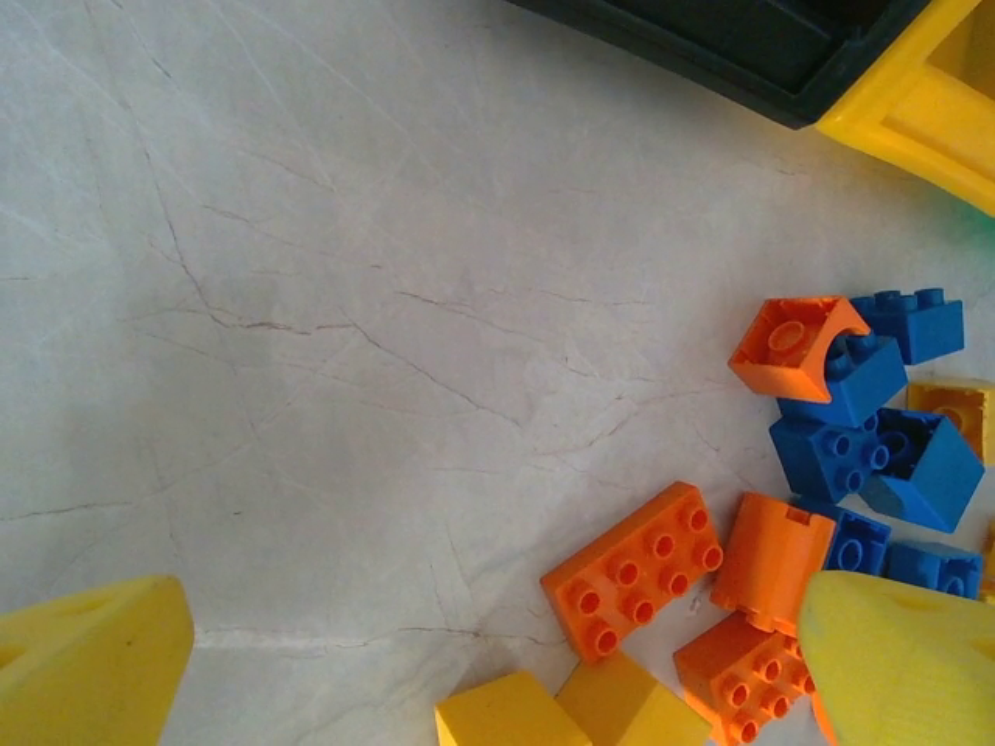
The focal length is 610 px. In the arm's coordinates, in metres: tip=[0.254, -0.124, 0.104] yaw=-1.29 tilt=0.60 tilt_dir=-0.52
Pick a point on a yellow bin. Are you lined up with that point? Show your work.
Yellow bin: at (918, 112)
Spot straight below the gripper: (354, 486)
Gap right in the image ≈ 0.169 m
Gap up in the image ≈ 0.112 m
Image right, in the arm's axes = (cos(yaw), sin(yaw)) = (cos(-1.29), sin(-1.29)) = (0.277, -0.961)
Image up, in the arm's axes = (-sin(yaw), cos(yaw)) = (0.961, 0.277)
Move = gap right × image right + gap up × image up = 0.169 × (0.277, -0.961) + 0.112 × (0.961, 0.277) = (0.154, -0.131) m
Goal = tip + move = (0.254, -0.124) + (0.154, -0.131) = (0.408, -0.255) m
Distance to move = √(0.154² + (-0.131)²) = 0.202 m
Lined up (within 0.02 m)? 0.202 ≥ 0.02, so no
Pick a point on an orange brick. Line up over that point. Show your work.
Orange brick: at (613, 586)
Spot straight below the gripper: (354, 486)
Gap right in the image ≈ 0.082 m
Gap up in the image ≈ -0.041 m
Image right, in the arm's axes = (cos(yaw), sin(yaw)) = (cos(-1.29), sin(-1.29)) = (0.277, -0.961)
Image up, in the arm's axes = (-sin(yaw), cos(yaw)) = (0.961, 0.277)
Move = gap right × image right + gap up × image up = 0.082 × (0.277, -0.961) + (-0.041) × (0.961, 0.277) = (-0.017, -0.090) m
Goal = tip + move = (0.254, -0.124) + (-0.017, -0.090) = (0.237, -0.214) m
Distance to move = √((-0.017)² + (-0.090)²) = 0.092 m
Lined up before the move (within 0.02 m)? 0.092 ≥ 0.02, so no
